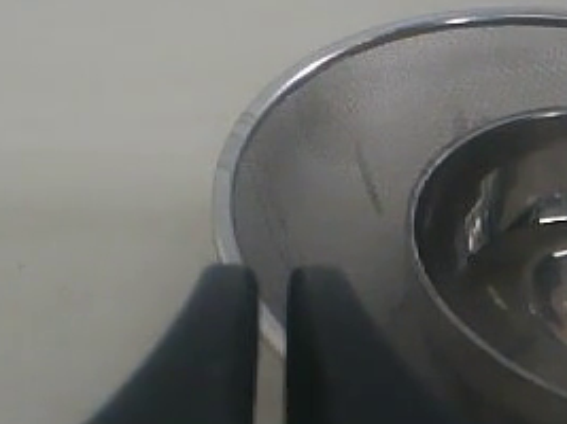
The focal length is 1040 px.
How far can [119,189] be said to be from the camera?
1.458ft

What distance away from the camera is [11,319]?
1.265 feet

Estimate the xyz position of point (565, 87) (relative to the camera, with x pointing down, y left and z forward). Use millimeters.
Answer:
(-47, -108, 396)

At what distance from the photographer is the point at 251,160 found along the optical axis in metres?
0.345

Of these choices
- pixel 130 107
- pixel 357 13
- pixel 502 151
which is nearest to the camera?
pixel 502 151

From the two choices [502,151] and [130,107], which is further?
[130,107]

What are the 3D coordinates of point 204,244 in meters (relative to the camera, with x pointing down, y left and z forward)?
(0.013, 0.031, 0.415)

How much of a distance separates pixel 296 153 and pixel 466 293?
0.263 feet

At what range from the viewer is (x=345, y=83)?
39.1 centimetres

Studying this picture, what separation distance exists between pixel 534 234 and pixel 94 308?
15.9cm

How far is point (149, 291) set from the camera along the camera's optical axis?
395mm

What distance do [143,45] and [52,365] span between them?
8.82 inches

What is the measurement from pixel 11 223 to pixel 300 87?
0.450 ft

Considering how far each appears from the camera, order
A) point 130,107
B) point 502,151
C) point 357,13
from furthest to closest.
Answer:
1. point 357,13
2. point 130,107
3. point 502,151

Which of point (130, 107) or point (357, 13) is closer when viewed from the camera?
point (130, 107)

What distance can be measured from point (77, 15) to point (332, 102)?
235 mm

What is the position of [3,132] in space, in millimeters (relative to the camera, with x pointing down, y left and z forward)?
(-37, 129, 481)

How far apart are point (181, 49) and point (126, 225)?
0.144 metres

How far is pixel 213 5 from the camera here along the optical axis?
0.578m

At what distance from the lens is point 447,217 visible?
339mm

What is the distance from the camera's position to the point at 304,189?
0.373m

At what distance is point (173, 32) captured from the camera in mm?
552
